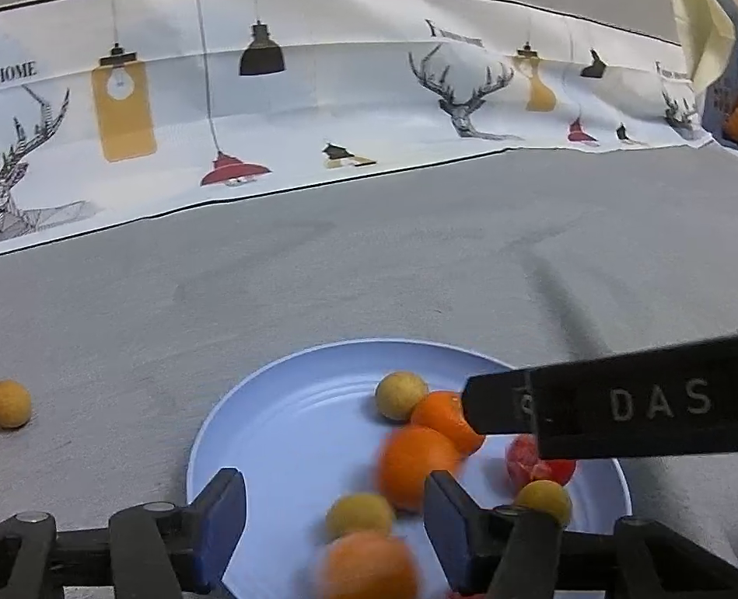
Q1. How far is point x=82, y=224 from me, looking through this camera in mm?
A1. The scene depth at point x=82, y=224 is 491 mm.

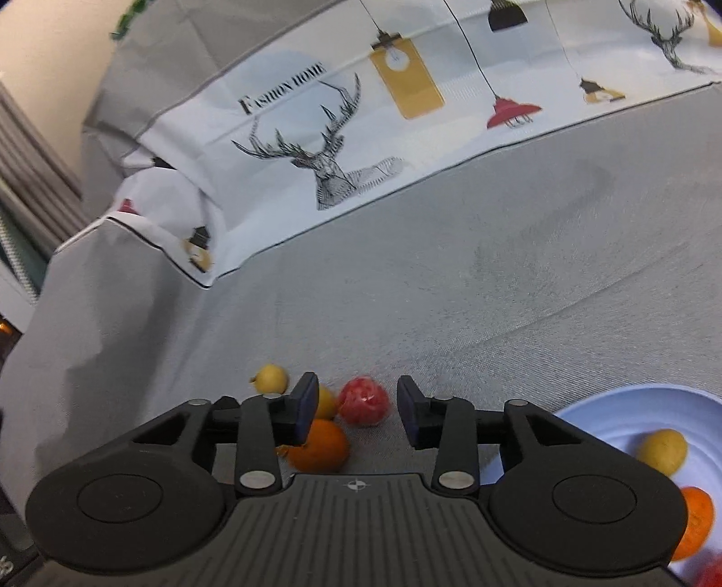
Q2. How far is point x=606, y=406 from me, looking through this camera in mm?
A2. The scene depth at point x=606, y=406 is 126 mm.

